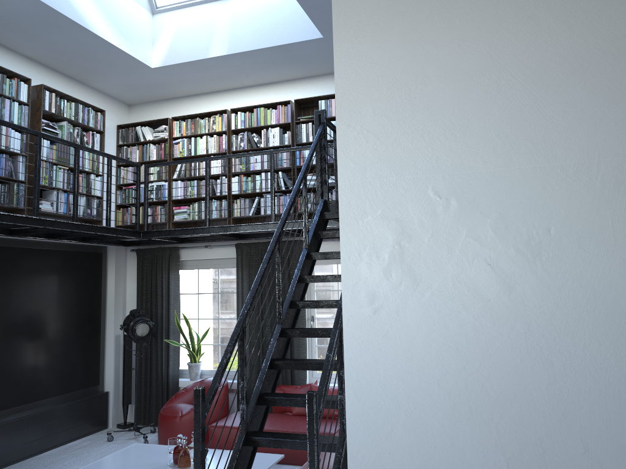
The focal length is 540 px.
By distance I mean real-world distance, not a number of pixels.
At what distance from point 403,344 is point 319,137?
296 centimetres

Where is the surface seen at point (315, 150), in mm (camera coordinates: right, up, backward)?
(24, 547, -4758)

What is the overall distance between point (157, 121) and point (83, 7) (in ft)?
7.08

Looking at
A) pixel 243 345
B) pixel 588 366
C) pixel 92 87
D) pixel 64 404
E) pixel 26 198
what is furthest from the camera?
pixel 92 87

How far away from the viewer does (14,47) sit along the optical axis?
19.8 feet

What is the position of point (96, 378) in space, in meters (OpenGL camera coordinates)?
(-2.86, -2.19, -7.17)

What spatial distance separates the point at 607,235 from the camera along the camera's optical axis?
1.66 metres

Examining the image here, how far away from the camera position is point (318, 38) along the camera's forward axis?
6004mm

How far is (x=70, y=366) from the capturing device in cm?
675

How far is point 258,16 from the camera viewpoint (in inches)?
247

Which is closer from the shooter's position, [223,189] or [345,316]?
[345,316]

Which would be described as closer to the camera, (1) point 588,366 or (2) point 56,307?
(1) point 588,366

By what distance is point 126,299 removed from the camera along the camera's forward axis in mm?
7660

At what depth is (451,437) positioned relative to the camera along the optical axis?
1.74m

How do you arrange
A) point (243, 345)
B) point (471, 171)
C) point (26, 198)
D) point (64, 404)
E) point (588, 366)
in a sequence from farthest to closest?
point (64, 404)
point (26, 198)
point (243, 345)
point (471, 171)
point (588, 366)

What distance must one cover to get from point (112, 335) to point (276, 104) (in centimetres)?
383

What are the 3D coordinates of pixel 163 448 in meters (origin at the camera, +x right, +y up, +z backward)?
(-1.49, -2.35, -5.40)

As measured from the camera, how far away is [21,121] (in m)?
5.81

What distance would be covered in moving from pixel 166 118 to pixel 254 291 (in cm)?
492

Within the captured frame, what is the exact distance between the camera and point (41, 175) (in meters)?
6.03

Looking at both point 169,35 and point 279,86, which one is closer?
point 169,35

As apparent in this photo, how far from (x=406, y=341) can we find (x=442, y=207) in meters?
0.47

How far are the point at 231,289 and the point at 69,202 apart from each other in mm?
2310
